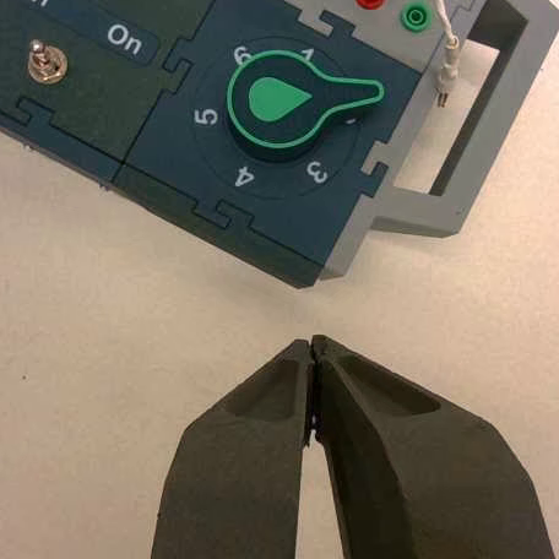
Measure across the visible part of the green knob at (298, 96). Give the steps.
Actual size ≈ 4.0 cm
Edges: (268, 50), (322, 131)
Apparent size = sqrt((322 - 268)^2 + (131 - 50)^2) = 97 px
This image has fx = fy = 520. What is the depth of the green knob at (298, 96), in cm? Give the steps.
Distance from the camera = focal length * actual size / apparent size = 520 * 4.0 / 97 = 21.4 cm
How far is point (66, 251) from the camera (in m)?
0.31
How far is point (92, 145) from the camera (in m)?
0.23
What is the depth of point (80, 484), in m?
0.30
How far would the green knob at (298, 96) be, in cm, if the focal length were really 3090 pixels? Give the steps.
Distance from the camera = focal length * actual size / apparent size = 3090 * 4.0 / 97 = 127.4 cm
